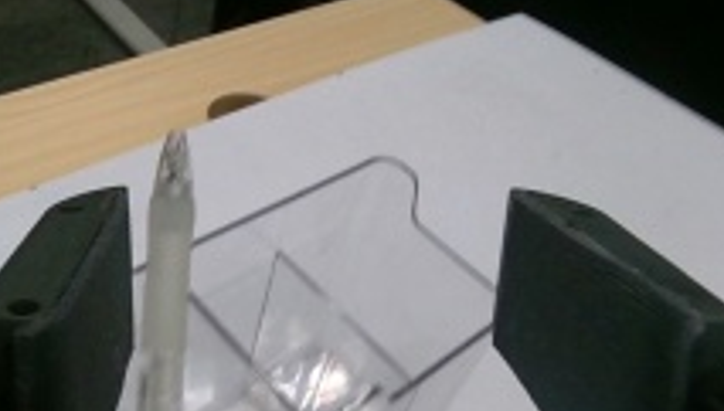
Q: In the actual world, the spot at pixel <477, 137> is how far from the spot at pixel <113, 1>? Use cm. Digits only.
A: 137.2
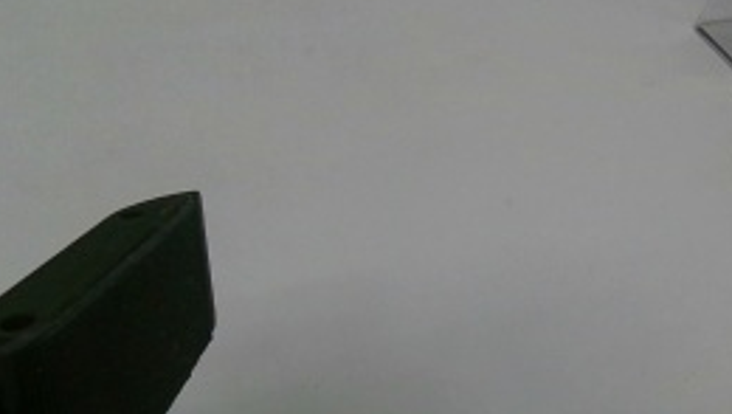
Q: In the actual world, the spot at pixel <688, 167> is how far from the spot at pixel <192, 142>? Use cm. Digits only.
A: 18.9
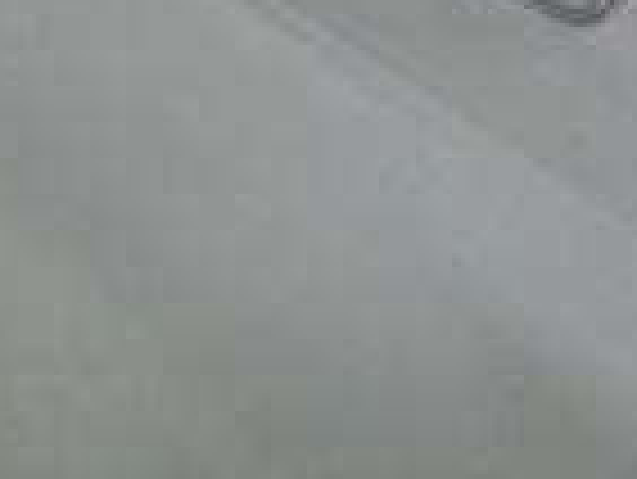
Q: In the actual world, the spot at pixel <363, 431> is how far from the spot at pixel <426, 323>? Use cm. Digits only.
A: 2.2
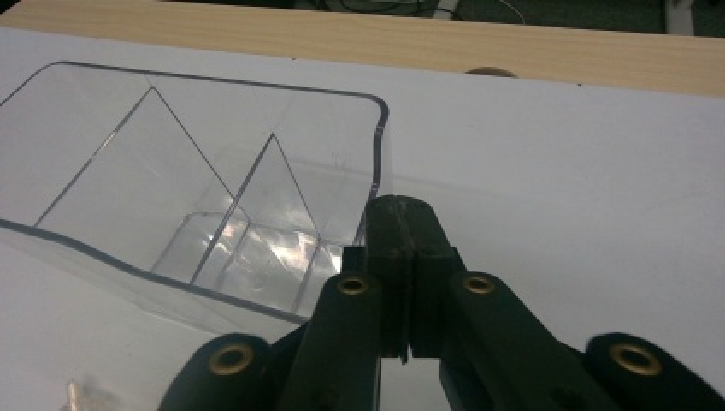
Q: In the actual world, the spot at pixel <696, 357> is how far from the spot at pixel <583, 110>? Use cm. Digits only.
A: 14.1
